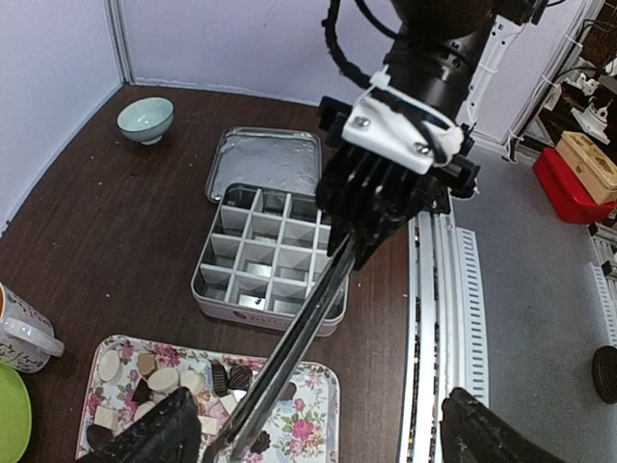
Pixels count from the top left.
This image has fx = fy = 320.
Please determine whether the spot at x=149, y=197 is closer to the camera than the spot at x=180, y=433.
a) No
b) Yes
a) No

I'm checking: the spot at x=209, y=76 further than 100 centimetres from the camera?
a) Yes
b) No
b) No

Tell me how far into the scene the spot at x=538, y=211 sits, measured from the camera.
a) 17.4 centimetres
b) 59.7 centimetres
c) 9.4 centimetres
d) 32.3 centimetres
b) 59.7 centimetres

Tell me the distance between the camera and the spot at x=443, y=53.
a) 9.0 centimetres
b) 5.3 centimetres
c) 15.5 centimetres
c) 15.5 centimetres

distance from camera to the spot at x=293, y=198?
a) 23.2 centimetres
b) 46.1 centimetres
b) 46.1 centimetres

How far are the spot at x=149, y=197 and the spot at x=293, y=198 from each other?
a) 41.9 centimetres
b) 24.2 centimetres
b) 24.2 centimetres

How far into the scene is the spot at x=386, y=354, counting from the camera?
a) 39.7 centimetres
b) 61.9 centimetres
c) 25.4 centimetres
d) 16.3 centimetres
a) 39.7 centimetres

